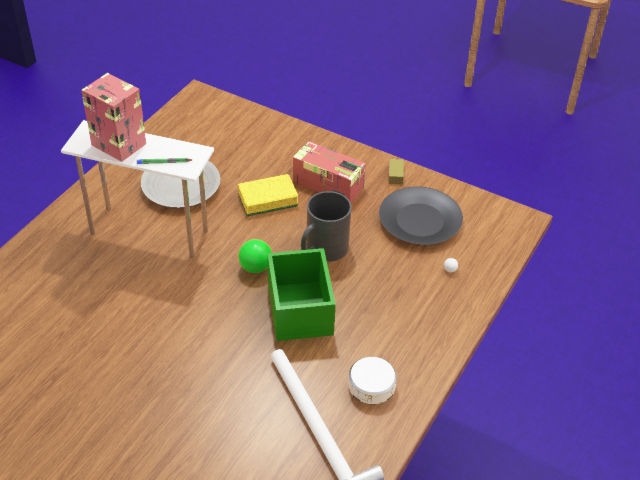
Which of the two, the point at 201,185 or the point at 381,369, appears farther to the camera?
the point at 201,185

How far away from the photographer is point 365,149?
7.295 feet

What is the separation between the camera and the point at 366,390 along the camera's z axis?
5.608 feet

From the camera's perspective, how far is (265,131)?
2.261 meters

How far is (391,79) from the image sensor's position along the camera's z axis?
3.625 metres

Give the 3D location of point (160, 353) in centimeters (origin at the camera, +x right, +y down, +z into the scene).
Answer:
(-29.2, 20.8, 180.0)

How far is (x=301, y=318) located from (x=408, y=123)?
177.6cm

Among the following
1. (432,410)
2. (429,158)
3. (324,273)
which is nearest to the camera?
(432,410)

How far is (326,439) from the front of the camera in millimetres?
1648

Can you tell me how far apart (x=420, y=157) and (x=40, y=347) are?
180.0 cm

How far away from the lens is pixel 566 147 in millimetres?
3371

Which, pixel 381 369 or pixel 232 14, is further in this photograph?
pixel 232 14

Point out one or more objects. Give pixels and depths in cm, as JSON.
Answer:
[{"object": "box", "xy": [114, 116], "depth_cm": 175.7}, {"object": "plate", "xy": [420, 215], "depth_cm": 206.9}]

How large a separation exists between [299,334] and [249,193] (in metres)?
0.380

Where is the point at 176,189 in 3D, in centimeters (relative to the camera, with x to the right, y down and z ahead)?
(-30.8, -10.8, 210.8)

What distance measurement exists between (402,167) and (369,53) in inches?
66.32

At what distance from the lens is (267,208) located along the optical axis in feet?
6.761

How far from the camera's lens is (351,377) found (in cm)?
172.9
